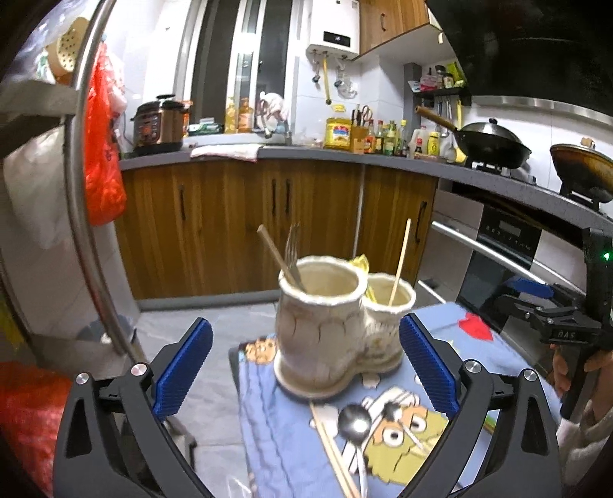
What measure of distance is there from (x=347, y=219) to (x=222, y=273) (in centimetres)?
67.4

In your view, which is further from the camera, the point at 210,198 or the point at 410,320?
the point at 210,198

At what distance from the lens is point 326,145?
54.70 inches

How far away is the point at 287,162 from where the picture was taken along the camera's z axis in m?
0.972

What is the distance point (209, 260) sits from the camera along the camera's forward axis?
3.422 ft

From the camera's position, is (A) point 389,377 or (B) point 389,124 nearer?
(A) point 389,377

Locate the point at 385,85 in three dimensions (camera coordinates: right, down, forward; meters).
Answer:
(0.516, -1.102, 1.198)

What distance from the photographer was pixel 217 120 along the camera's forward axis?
1.350 meters

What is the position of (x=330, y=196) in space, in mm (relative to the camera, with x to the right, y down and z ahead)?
(115, -268, 1097)

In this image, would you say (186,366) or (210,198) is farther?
(210,198)

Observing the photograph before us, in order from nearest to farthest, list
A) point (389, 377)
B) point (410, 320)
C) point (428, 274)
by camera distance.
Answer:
point (410, 320) < point (389, 377) < point (428, 274)

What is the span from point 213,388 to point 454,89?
179.8cm

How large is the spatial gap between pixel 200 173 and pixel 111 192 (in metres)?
0.391

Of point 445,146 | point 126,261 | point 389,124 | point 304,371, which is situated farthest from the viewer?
point 389,124

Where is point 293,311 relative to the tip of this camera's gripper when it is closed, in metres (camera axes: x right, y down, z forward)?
(-0.012, 0.018, 0.078)

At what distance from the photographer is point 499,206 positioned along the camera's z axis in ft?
1.575

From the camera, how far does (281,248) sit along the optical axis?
1.130m

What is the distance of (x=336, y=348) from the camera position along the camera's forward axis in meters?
0.207

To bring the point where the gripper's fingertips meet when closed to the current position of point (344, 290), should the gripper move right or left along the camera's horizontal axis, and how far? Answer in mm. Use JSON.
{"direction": "right", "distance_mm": 41}

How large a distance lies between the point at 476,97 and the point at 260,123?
1.268 meters

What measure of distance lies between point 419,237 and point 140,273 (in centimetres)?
124.0

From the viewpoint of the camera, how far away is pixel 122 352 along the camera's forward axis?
300 millimetres

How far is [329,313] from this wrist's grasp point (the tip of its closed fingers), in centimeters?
7.0

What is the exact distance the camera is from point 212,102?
50.81 inches

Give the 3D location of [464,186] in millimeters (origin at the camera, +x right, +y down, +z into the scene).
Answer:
(510, -215, 614)

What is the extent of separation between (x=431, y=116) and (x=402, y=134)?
28.46 inches

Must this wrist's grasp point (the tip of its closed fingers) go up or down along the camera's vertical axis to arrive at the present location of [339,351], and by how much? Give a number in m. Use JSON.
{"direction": "down", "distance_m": 0.059}
